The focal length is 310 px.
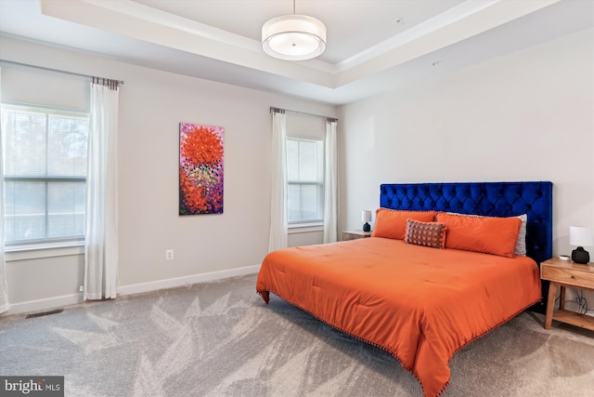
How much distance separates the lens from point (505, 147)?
3.49 m

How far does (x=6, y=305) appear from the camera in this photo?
3021 millimetres

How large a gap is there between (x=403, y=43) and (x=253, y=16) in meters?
1.72

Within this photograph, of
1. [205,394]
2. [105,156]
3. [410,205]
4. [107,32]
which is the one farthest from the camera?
[410,205]

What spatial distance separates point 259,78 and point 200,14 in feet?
3.63

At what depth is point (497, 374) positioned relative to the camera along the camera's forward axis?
2082 millimetres

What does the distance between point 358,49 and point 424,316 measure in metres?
3.37

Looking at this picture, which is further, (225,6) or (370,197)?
(370,197)

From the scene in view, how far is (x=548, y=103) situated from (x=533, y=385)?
267cm

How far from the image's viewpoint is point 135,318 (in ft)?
9.85

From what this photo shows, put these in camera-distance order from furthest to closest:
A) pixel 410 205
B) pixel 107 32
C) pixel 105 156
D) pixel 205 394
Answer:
pixel 410 205 > pixel 105 156 > pixel 107 32 > pixel 205 394

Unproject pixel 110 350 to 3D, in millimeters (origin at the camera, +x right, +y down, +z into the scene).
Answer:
(-1438, 1169, 2418)

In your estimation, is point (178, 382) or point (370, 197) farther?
point (370, 197)

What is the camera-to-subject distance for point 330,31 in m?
3.54

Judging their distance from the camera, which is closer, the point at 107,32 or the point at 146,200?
the point at 107,32

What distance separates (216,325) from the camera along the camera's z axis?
112 inches

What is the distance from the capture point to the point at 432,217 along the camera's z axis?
3785 millimetres

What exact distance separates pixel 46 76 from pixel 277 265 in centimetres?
308

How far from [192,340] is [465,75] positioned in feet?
13.5

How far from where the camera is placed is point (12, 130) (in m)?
3.11

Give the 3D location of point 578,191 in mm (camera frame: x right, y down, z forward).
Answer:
(2686, -62, 2984)

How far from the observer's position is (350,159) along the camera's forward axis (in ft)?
17.7

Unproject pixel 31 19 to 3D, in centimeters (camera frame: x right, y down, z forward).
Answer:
(-233, -156, 274)
